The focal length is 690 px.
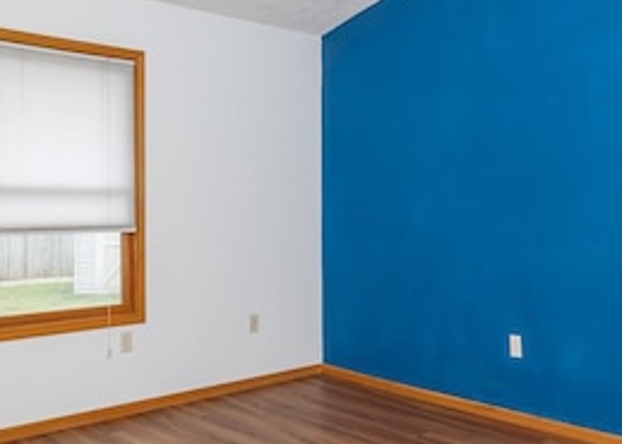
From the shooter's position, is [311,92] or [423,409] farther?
[311,92]

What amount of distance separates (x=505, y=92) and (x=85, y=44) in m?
2.53

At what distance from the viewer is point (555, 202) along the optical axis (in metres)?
3.87

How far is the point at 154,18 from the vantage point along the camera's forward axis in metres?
4.52

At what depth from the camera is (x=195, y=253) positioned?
4.73 m

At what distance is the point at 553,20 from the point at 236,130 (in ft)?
7.33

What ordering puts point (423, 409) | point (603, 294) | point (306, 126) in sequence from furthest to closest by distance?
point (306, 126), point (423, 409), point (603, 294)

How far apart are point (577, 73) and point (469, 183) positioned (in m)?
0.94

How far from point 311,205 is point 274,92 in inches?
35.5

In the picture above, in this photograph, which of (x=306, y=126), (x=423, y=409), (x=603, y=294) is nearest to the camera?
(x=603, y=294)

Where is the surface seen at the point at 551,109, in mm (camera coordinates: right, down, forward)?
(1390, -647, 3895)

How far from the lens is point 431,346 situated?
14.9 feet

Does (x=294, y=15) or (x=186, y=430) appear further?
(x=294, y=15)

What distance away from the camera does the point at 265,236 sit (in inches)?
200

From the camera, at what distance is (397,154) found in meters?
4.78

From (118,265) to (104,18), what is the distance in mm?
1531

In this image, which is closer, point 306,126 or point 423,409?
point 423,409

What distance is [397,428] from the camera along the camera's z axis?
13.1ft

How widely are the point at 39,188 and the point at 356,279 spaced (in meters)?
2.25

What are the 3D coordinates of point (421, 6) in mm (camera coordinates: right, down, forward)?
(756, -1448, 4613)

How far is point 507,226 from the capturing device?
13.5 feet

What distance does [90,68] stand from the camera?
14.2 ft

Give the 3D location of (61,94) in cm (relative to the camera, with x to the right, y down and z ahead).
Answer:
(-147, -75, 421)
